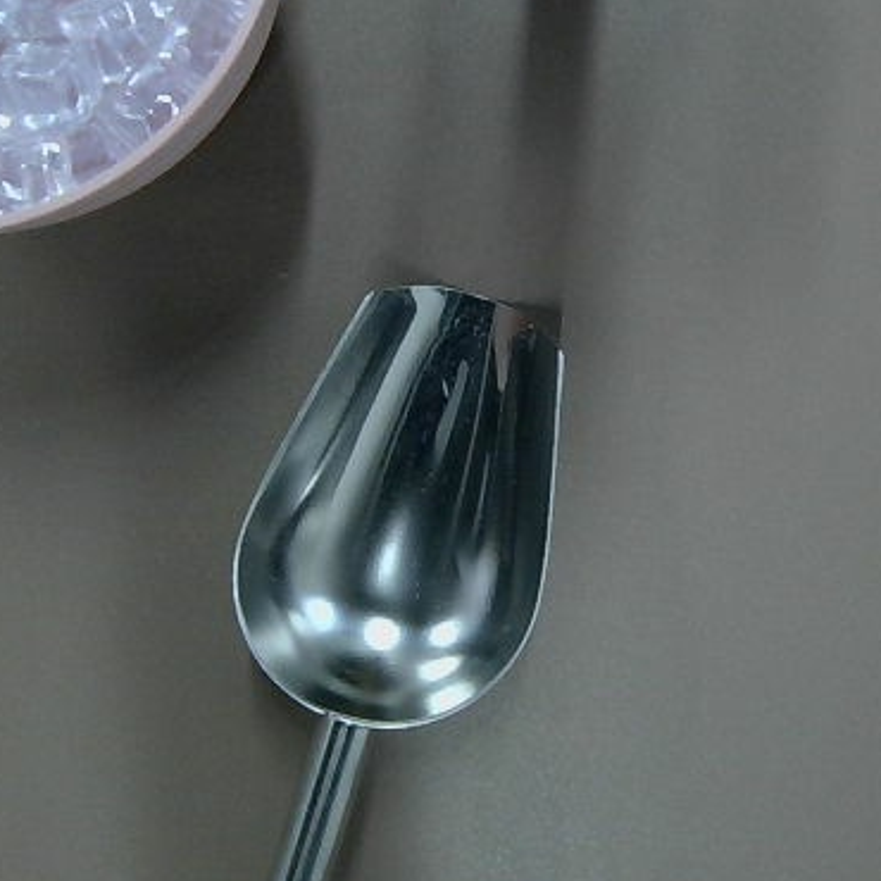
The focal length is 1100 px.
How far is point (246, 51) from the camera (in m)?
0.29
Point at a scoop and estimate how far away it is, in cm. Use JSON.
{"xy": [408, 515], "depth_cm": 34.0}
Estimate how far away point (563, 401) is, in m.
0.37
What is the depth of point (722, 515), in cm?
37.4
